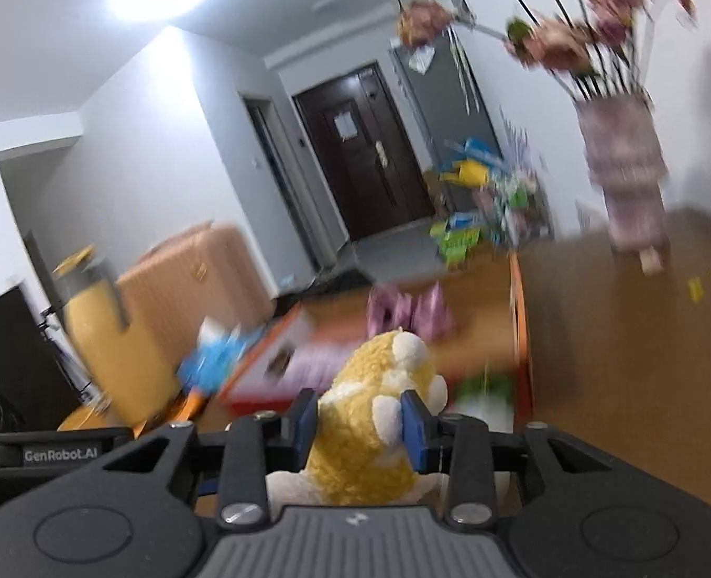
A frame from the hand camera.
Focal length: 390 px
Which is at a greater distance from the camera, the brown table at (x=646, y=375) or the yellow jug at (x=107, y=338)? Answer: The yellow jug.
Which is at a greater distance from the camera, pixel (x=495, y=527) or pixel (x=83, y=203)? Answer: Pixel (x=83, y=203).
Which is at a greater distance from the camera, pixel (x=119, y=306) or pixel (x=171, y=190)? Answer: Pixel (x=171, y=190).
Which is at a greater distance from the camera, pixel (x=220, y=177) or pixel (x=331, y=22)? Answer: Pixel (x=331, y=22).
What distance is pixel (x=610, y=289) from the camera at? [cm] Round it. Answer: 42 cm.
